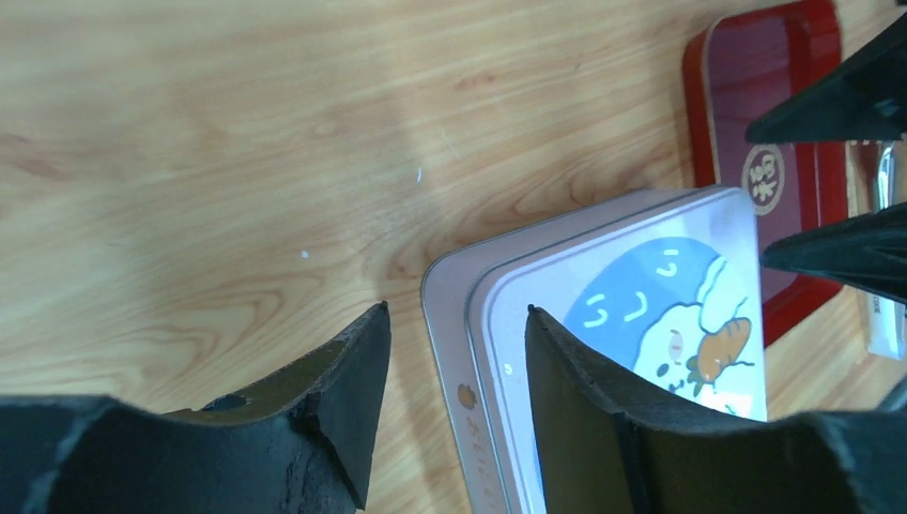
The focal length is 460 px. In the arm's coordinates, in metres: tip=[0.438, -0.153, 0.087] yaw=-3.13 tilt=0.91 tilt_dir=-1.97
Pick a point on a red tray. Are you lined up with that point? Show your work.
Red tray: at (766, 50)
Spot straight below the gripper: (382, 285)
Offset right in the image: about 0.290 m
Offset up in the image: about 0.159 m
Image right, in the arm's axes = (cos(yaw), sin(yaw)) = (cos(-3.13), sin(-3.13)) = (-1.000, -0.012)
Image up, in the arm's axes = (-sin(yaw), cos(yaw)) = (0.012, -1.000)
Move = offset right * image right + offset up * image up = 0.290 * (-1.000, -0.012) + 0.159 * (0.012, -1.000) = (-0.288, -0.162) m
Goal = tip + move = (0.438, -0.153) + (-0.288, -0.162) = (0.150, -0.315) m
Distance to move = sqrt((-0.288)^2 + (-0.162)^2) = 0.330 m
Lined up (within 0.02 m)? 0.330 >= 0.02, so no
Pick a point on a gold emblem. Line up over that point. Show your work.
Gold emblem: at (764, 168)
Spot straight below the gripper: (382, 285)
Offset right in the image: about 0.301 m
Offset up in the image: about 0.074 m
Image right, in the arm's axes = (cos(yaw), sin(yaw)) = (cos(-3.13), sin(-3.13)) = (-1.000, -0.012)
Image up, in the arm's axes = (-sin(yaw), cos(yaw)) = (0.012, -1.000)
Move = offset right * image right + offset up * image up = 0.301 * (-1.000, -0.012) + 0.074 * (0.012, -1.000) = (-0.300, -0.078) m
Goal = tip + move = (0.438, -0.153) + (-0.300, -0.078) = (0.138, -0.231) m
Distance to move = sqrt((-0.300)^2 + (-0.078)^2) = 0.310 m
Lined up before the move (within 0.02 m)? 0.310 >= 0.02, so no
